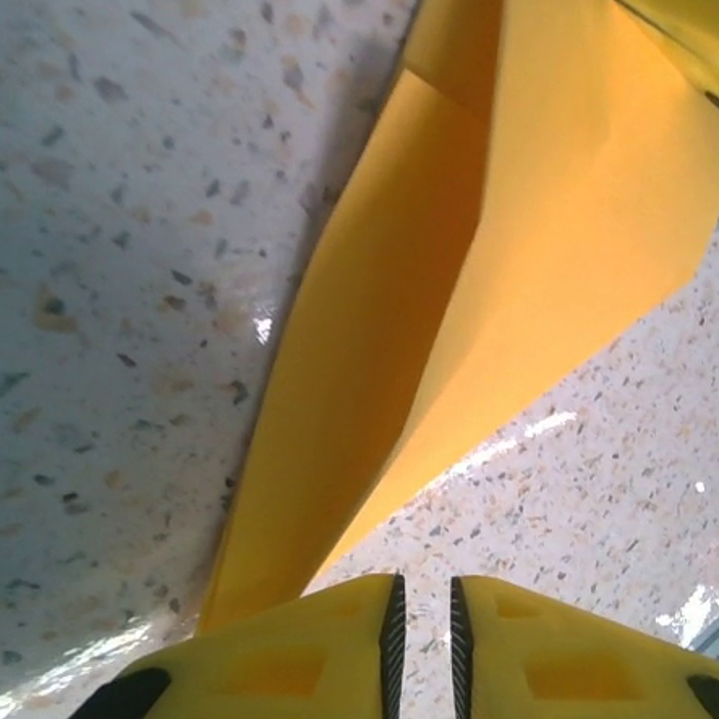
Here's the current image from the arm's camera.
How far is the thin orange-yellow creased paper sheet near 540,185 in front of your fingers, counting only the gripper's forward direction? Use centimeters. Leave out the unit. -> 4.0
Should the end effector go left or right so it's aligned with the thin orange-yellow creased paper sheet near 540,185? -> right
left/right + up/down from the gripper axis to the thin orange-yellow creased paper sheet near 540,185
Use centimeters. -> right: 1.8, then up: 5.3
